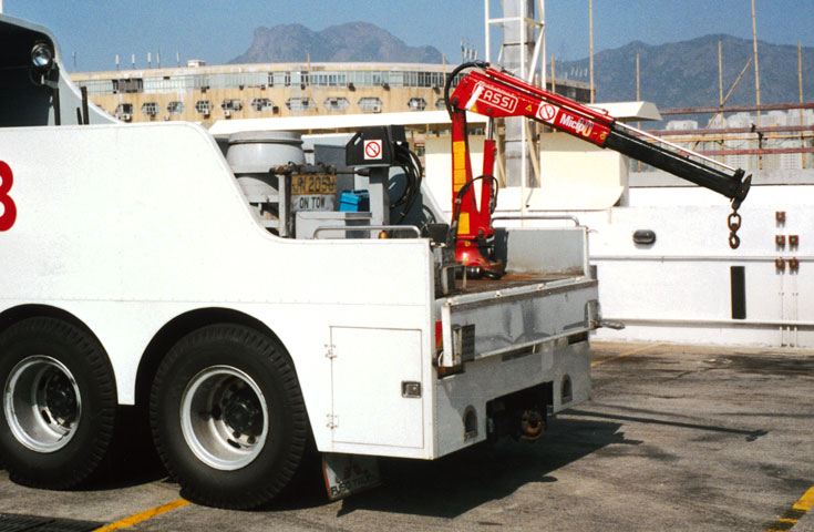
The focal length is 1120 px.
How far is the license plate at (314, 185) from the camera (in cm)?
737.1
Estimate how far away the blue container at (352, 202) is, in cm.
821.9
